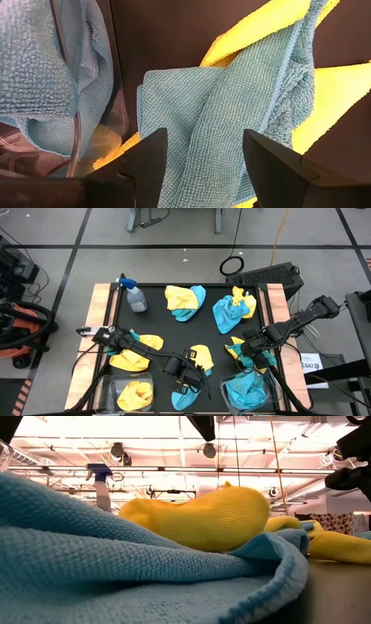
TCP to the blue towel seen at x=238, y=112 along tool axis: 0.02m
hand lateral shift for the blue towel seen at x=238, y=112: 0.02m to the right
